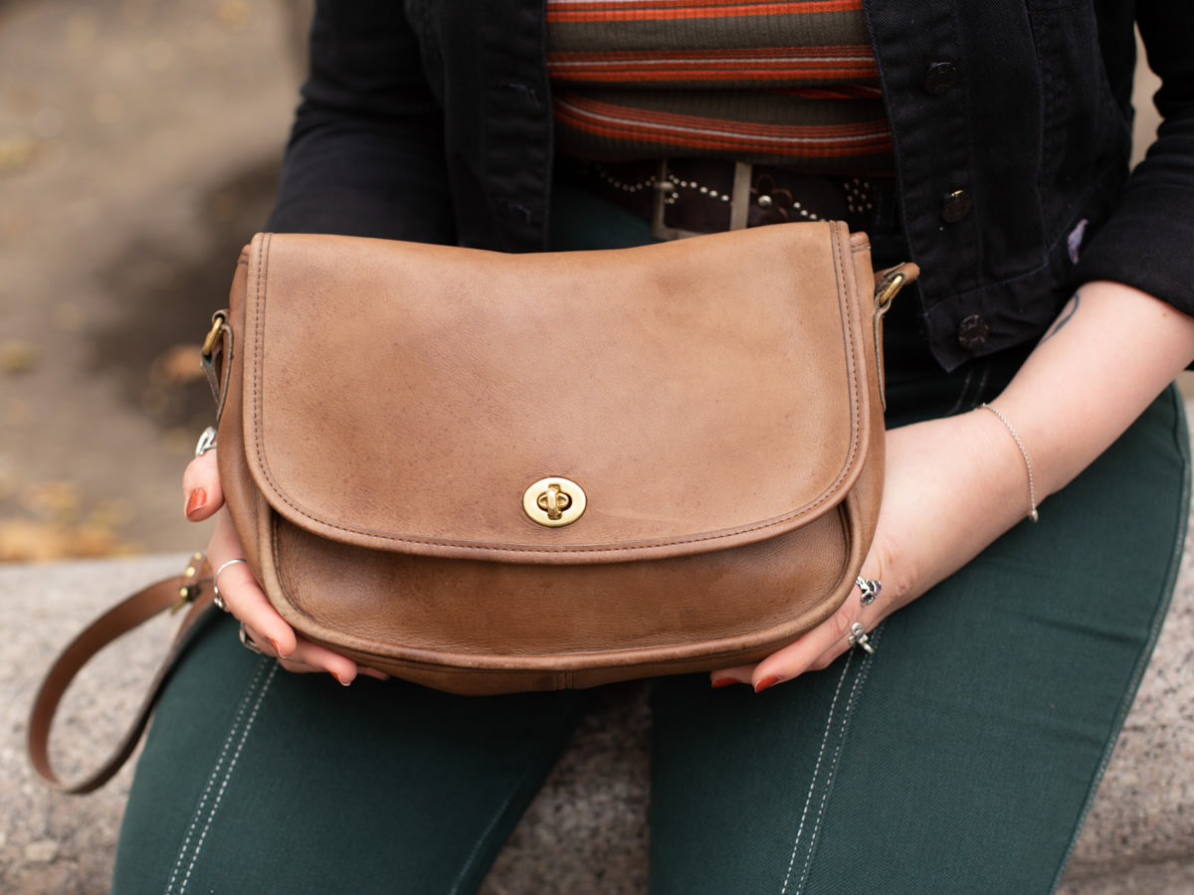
Q: Who's farther from the camera here, the brown leather handbag @ (536, 455) or the belt buckle @ (670, 189)?
A: the belt buckle
Q: Distance of the studded belt from the lens?
A: ~0.660 m
Q: Camera distance of point (514, 472)?
A: ~0.546 m
Q: Give me the range from the camera to point (492, 290).
A: ~0.568 m
Q: Measure the straight-line distance from the brown leather handbag @ (536, 455) to the studded belt @ (734, 195).
A: ~0.198 m
